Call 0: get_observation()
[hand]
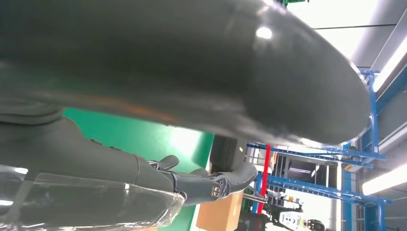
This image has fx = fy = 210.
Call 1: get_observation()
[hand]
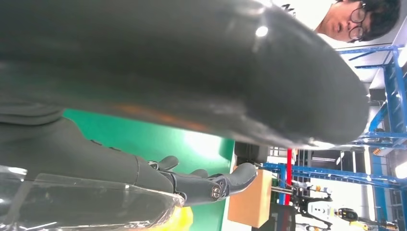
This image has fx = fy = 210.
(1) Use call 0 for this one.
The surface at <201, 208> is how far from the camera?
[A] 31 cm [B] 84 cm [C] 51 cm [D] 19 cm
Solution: [B]
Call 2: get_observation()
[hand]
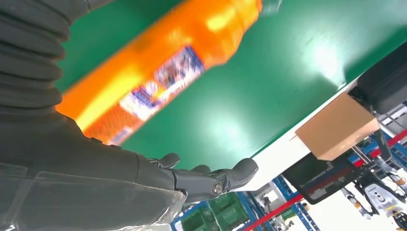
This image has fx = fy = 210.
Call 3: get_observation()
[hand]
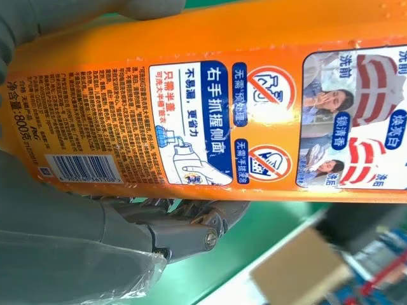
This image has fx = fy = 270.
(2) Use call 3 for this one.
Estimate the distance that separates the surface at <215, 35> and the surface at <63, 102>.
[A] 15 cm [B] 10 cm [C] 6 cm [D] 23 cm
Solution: [C]
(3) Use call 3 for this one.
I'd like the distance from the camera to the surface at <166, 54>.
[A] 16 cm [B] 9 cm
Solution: [B]
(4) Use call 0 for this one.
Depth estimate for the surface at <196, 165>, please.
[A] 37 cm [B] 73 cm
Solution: [B]
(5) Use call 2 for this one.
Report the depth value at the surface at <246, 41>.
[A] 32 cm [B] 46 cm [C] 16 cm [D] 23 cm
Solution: [A]
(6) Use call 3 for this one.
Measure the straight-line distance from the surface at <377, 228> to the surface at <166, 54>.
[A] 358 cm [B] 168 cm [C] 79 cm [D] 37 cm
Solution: [C]
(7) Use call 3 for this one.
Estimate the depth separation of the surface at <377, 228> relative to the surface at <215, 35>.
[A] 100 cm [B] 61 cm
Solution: [B]
